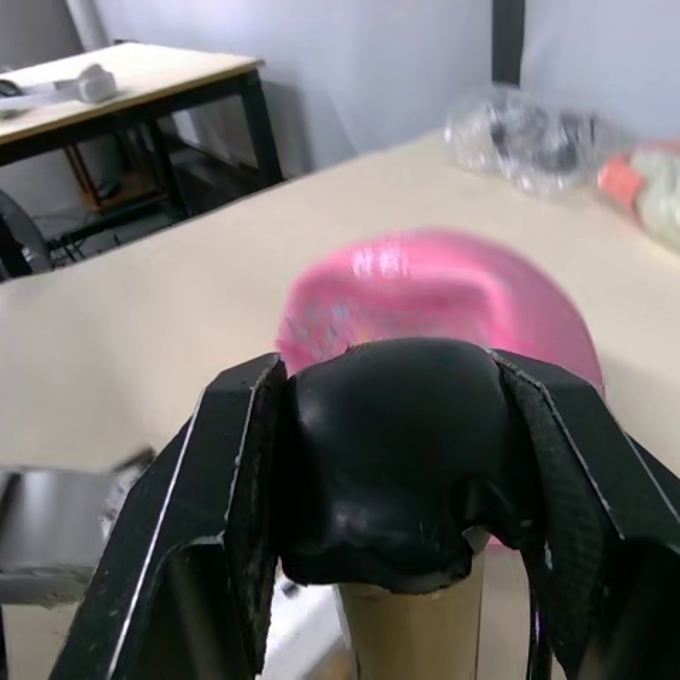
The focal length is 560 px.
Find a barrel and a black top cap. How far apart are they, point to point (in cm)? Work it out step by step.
Barrel: pixel (408, 638), depth ~ 9.1 cm
Black top cap: pixel (393, 449), depth ~ 7.3 cm
Offset across the image ~ 3.5 cm
Depth offset = 9.1 - 7.3 = 1.8 cm
Total distance = sqrt(offset across the image**2 + depth offset**2) = sqrt(3.5**2 + 1.8**2) = 3.9 cm
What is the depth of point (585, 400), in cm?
7.3
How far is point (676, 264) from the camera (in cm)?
48.7
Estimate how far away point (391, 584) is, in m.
0.067
